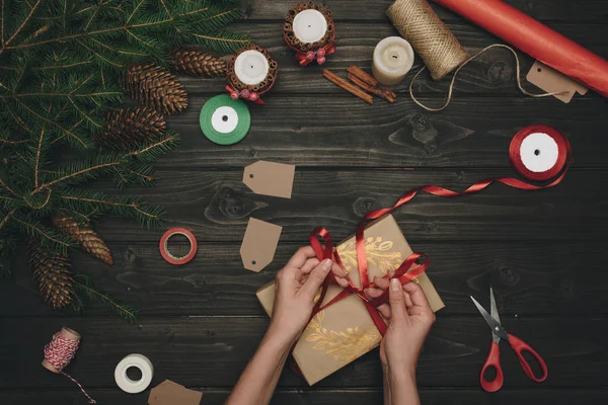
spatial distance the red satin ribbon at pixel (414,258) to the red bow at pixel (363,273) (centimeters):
8.8
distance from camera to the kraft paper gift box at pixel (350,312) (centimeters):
111.8
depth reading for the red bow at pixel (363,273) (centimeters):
111.7
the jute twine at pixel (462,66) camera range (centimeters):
119.1
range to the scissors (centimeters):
117.2
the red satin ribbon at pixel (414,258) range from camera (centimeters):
110.3
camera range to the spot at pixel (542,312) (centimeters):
118.5
